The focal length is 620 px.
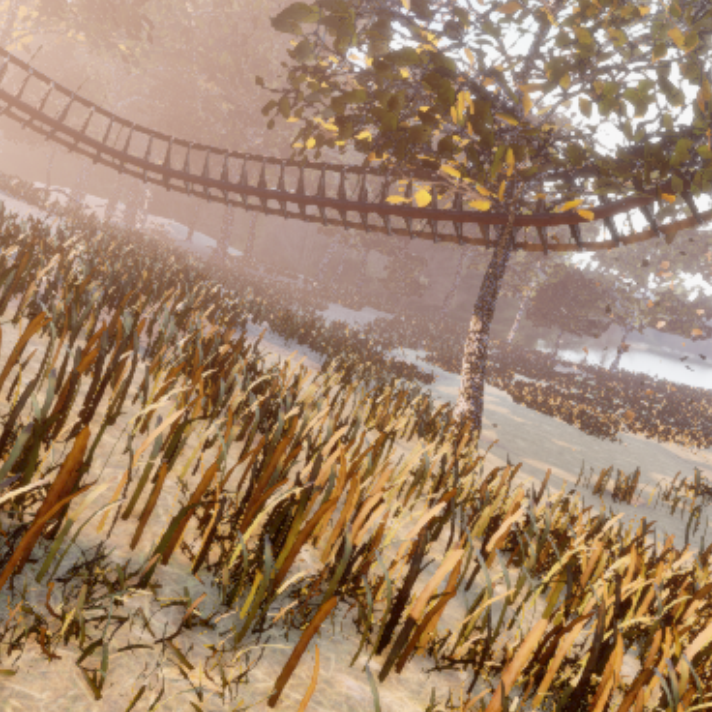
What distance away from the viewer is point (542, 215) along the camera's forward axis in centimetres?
1793

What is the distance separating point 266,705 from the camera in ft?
13.2

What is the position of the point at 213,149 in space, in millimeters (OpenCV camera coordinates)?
(-5877, -8455, 24445)

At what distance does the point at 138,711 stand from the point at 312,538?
3674mm

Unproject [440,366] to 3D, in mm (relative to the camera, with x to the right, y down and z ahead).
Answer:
(4956, 558, 39178)

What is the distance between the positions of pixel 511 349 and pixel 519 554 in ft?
187

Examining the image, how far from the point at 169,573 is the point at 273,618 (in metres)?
0.90

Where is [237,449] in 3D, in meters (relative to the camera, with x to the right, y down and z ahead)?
(-1.72, 1.31, 8.69)

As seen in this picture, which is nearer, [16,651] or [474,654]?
[16,651]

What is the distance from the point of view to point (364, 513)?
6.19 meters

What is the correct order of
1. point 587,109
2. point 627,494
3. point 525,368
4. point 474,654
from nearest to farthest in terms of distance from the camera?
point 474,654 → point 587,109 → point 627,494 → point 525,368

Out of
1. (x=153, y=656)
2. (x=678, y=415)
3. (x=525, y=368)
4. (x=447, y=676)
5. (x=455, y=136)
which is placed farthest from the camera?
(x=525, y=368)

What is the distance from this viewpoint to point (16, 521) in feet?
14.5

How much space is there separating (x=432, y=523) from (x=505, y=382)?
34405mm

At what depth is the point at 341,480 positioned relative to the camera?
6.67 metres

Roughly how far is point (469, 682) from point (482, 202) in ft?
46.9

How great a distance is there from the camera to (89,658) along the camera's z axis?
355 cm

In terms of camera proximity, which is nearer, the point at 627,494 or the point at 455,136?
the point at 455,136

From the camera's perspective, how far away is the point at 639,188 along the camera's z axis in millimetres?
16524

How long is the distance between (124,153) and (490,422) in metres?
18.9

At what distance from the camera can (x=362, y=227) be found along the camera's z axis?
23020 millimetres

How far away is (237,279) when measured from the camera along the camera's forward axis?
147 feet

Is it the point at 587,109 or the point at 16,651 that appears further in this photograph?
the point at 587,109
